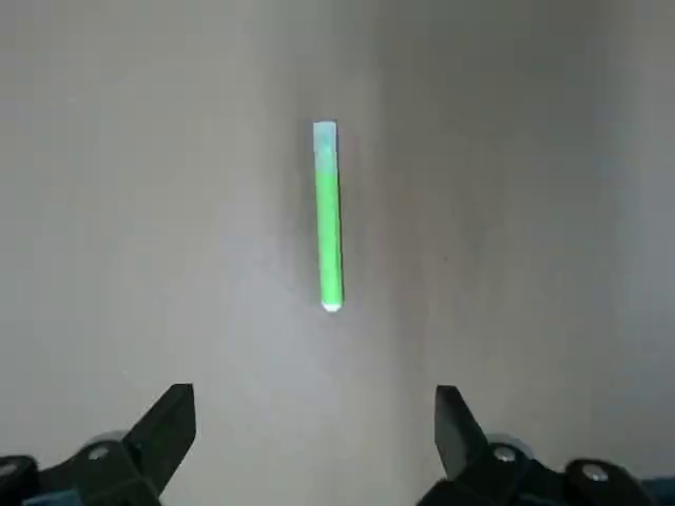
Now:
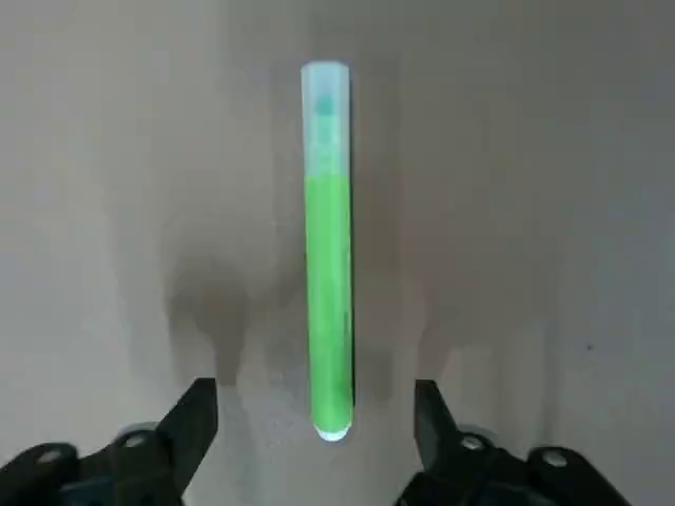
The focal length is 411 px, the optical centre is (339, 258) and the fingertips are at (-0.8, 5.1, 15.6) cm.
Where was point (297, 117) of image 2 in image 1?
[311, 153]
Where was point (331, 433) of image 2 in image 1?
[331, 305]
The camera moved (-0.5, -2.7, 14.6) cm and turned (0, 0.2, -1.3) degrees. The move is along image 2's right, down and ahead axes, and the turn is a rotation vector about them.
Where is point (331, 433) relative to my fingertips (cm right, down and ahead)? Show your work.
Match in image 1: (331, 305)
Lens distortion: small
Corrected for the turn = (331, 305) rotated by (0, -0.2, 1.3) degrees = (329, 305)
Disparity in y = 305 - 433 = -128 px
Pixels from centre = 305 - 258 = 47 px
Depth = (focal length * move down - pixels from centre * move ahead) / disparity = (411 * (-2.7) - 47 * 14.6) / (-128) = (-1109.7 - 686.2) / (-128) = -1795.9 / (-128) = 14.0 cm
Right of the camera = (x - centre x) * depth / focal length = (331 - 339) * 14.0 / 411 = -0.3 cm
Down from the camera = (y - centre y) * depth / focal length = (433 - 258) * 14.0 / 411 = 6.0 cm
From the fingertips = (right, down, depth) - fingertips = (-0.3, 6.0, 14.0) - (-0.8, 5.1, 15.6) = (0.5, 0.9, -1.6) cm
Between the fingers? yes
